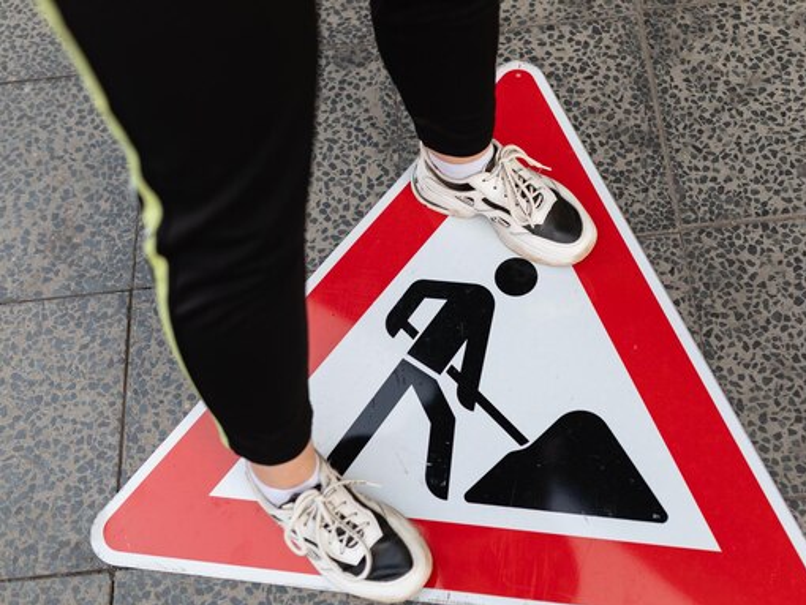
The depth of the spot at pixel (639, 38) is 1.92 metres.
The estimated depth of the spot at pixel (214, 37) from the camera is 1.11 metres.
The camera's distance to the sneaker @ (512, 206) comes out to 1.71 metres.
In camera coordinates, the triangular road sign @ (534, 443) has a depth of 1.65 metres.
The triangular road sign @ (534, 443) and the sneaker @ (512, 206) are 0.30 metres apart.
